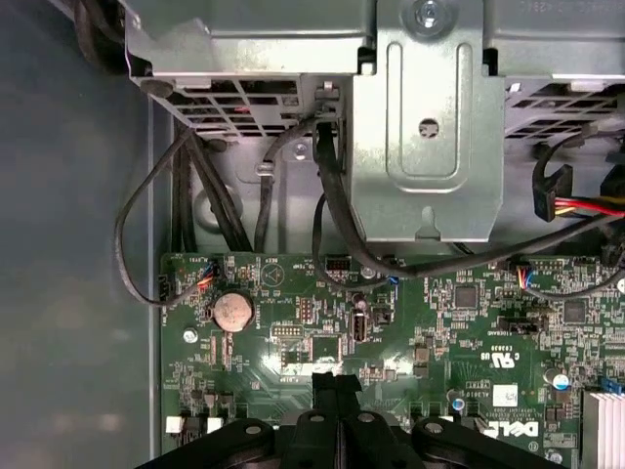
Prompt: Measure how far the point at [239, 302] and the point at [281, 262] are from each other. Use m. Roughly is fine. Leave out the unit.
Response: 0.03

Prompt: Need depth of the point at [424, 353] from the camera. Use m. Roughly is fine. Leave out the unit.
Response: 0.20

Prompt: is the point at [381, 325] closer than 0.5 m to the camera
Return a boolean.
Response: True

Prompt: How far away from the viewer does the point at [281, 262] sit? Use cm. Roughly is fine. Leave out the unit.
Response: 20

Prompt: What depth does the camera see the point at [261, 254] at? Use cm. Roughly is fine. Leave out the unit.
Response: 21

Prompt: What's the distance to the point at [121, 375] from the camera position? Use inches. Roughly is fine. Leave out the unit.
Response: 7

